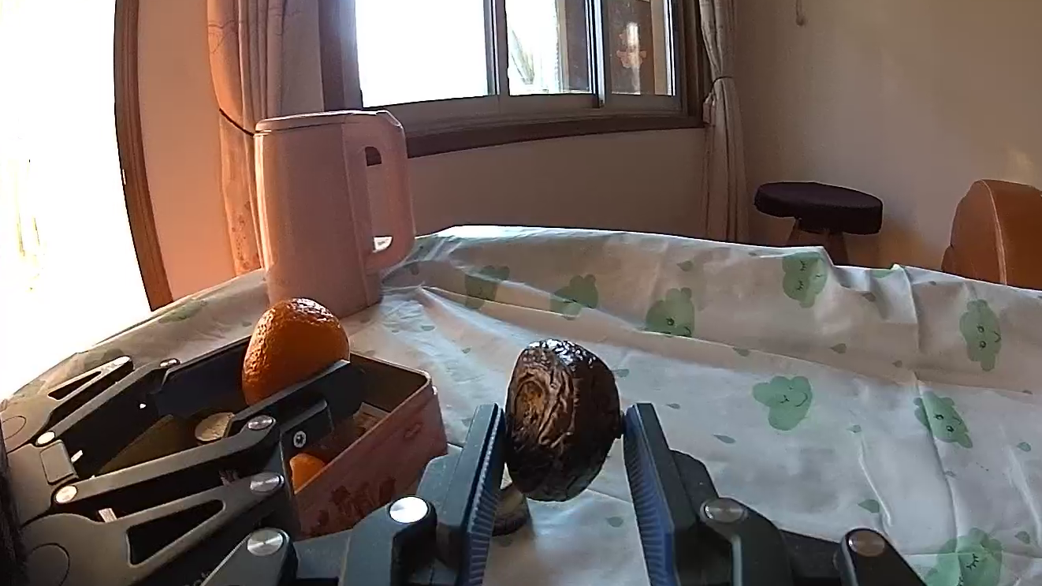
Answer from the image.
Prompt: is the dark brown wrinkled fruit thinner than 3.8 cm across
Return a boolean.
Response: true

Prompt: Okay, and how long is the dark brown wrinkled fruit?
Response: 4.0 cm

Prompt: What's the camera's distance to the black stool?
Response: 174.8 cm

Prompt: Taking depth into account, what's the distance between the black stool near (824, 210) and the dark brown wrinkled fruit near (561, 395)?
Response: 199.4 cm

